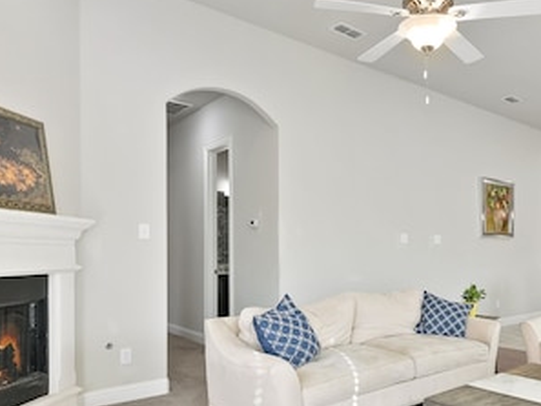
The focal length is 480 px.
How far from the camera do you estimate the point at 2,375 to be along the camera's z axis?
3.16 m

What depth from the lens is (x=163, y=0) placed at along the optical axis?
4231 mm

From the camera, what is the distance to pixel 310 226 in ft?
15.5

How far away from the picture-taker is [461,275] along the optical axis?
6.01 meters

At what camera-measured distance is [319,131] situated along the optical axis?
16.2 ft

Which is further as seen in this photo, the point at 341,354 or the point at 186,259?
the point at 186,259

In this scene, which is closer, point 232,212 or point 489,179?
point 232,212

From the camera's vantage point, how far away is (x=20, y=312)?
3.36m

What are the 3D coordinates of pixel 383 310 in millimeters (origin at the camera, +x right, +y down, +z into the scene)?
(916, 861, 3656)

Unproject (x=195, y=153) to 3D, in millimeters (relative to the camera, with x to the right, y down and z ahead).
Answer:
(-858, -595, 6483)

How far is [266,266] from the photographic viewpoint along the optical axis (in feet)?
15.4

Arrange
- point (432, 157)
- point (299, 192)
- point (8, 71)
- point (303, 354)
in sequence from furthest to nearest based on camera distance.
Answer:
point (432, 157), point (299, 192), point (8, 71), point (303, 354)

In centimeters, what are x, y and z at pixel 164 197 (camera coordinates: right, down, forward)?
(-79, -2, 413)

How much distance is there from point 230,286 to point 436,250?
101 inches

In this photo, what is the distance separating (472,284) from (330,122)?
2966 millimetres

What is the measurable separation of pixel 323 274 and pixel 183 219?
2.66m

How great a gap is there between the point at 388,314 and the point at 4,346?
2.54 m

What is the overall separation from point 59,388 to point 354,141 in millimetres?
3441

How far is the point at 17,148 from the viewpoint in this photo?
3311 millimetres

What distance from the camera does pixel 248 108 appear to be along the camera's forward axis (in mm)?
5204

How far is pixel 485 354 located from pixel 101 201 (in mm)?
3094

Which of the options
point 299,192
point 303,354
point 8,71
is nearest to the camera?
point 303,354
